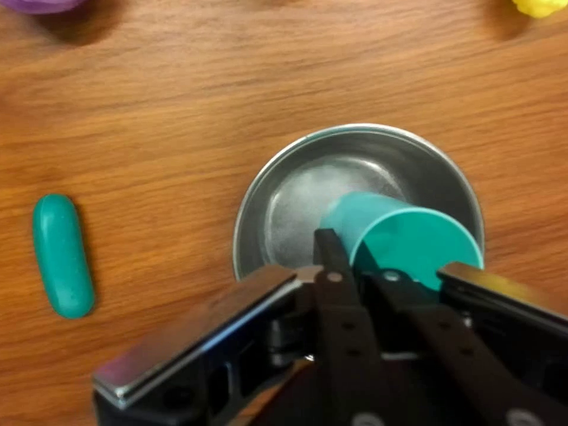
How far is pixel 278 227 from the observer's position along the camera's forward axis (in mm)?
258

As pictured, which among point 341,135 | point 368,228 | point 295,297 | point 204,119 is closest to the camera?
point 295,297

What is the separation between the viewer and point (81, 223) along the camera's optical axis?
0.828ft

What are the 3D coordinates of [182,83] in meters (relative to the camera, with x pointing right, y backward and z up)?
(-0.057, -0.243, 0.073)

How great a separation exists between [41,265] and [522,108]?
289 millimetres

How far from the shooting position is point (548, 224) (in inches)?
10.96

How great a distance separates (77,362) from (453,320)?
248mm

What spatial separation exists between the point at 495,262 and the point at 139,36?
253 millimetres

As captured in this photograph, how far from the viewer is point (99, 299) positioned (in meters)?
0.262

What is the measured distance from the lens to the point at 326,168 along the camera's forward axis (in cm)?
25.4

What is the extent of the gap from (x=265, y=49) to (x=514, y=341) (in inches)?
7.61

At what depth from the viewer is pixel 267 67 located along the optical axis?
245 millimetres

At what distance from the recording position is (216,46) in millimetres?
241

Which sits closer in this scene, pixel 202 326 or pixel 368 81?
pixel 202 326

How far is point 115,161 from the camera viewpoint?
0.247m

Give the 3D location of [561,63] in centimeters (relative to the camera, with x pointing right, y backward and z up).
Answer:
(16.0, -25.8, 8.6)

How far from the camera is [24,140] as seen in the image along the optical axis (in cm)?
24.1

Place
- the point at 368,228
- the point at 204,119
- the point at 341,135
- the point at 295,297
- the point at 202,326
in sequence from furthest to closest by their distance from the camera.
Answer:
the point at 204,119, the point at 341,135, the point at 368,228, the point at 295,297, the point at 202,326

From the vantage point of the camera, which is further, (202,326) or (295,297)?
(295,297)

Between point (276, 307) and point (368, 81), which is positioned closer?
point (276, 307)

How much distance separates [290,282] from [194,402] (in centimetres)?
4.7

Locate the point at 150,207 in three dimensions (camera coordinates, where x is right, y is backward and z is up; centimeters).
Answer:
(-7.9, -25.4, 0.3)

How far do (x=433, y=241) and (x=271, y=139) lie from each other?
0.385ft
